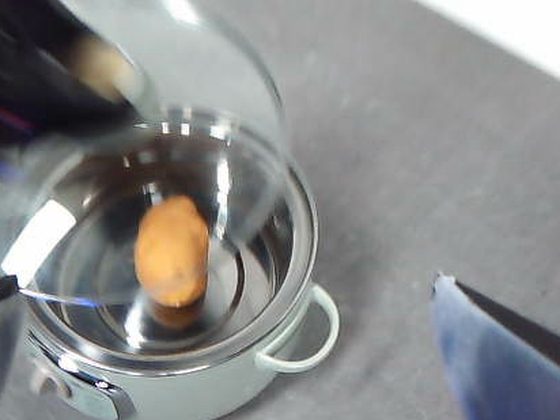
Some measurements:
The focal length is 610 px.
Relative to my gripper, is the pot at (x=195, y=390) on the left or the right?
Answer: Left
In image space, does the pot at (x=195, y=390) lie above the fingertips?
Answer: No
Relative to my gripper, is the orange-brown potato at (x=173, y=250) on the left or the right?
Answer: Left
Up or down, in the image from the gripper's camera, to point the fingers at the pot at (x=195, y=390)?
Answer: Down
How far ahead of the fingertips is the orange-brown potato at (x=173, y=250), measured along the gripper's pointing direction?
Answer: 319 mm
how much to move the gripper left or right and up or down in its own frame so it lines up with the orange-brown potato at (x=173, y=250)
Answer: 45 mm left / 165 mm down
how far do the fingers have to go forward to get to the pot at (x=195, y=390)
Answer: 229 mm
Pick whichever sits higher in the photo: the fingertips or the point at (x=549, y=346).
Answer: The fingertips
